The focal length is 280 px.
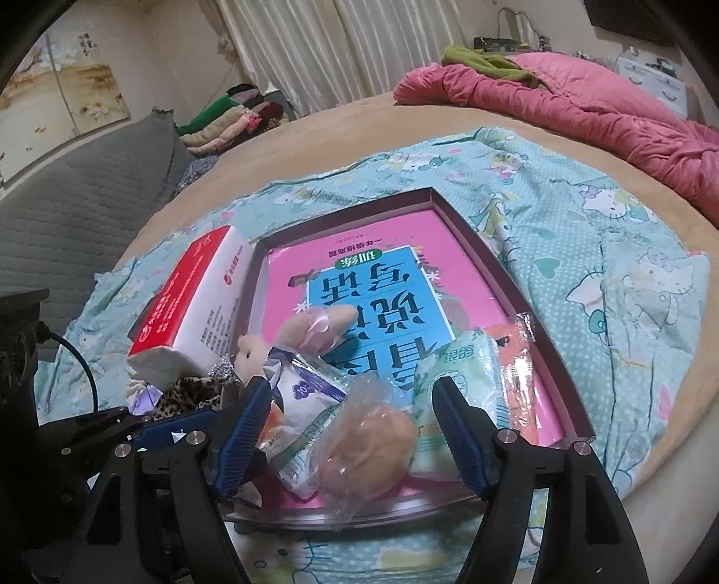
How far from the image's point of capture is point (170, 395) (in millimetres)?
200

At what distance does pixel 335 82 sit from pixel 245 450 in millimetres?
2926

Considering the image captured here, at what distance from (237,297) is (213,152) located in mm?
1842

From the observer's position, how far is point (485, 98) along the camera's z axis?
22.61 inches

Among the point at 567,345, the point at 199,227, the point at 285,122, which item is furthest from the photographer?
the point at 285,122

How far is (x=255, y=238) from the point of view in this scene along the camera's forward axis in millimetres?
424

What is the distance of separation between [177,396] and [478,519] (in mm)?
230

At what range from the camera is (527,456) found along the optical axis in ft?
0.199

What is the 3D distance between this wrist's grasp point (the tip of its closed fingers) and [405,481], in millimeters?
74

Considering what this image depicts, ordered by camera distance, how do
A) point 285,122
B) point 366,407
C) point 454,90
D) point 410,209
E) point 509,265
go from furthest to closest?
point 285,122
point 454,90
point 410,209
point 509,265
point 366,407

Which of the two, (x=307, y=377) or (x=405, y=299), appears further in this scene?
(x=405, y=299)

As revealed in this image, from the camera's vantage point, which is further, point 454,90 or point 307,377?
point 454,90

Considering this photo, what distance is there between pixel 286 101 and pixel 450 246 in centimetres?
262.8

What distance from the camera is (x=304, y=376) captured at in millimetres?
162

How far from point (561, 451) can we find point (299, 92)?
2.942m

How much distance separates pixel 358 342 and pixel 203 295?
0.138 metres

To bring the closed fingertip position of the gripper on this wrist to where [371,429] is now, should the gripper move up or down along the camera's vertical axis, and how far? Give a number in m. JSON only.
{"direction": "down", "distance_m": 0.021}

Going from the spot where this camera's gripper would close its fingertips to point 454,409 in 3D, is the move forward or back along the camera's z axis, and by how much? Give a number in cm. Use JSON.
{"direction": "back", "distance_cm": 4.0}

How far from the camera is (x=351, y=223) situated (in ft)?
1.069

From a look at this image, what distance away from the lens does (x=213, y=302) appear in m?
0.222

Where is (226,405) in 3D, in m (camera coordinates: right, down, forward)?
(-0.094, 0.072, 0.180)

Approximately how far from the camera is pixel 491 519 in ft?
0.143

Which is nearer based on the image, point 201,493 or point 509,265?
point 201,493

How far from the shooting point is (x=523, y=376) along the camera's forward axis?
5.51 inches

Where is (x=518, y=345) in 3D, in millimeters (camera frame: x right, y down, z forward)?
(104, 24, 153)

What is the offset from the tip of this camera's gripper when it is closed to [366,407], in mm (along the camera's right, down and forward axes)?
(5, 12, 1)

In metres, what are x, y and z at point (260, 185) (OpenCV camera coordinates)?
(-0.230, -0.301, 0.609)
